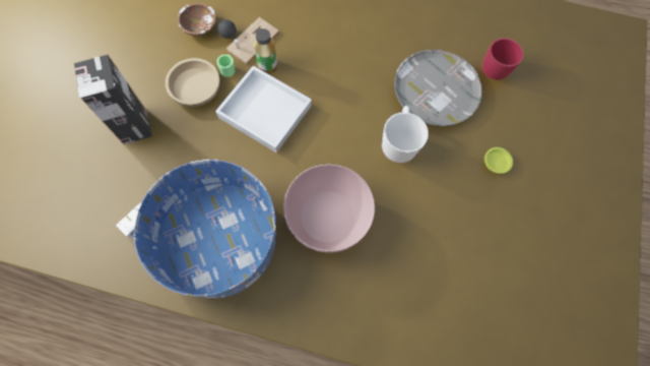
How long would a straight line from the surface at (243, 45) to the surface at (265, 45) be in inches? roughly 5 inches
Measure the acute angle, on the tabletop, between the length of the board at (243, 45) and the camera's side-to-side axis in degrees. roughly 51°
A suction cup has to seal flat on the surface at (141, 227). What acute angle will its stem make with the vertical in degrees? roughly 86°
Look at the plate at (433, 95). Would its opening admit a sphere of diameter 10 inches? no
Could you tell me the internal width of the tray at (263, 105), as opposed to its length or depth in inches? roughly 5 inches
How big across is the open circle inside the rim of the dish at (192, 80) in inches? roughly 4 inches
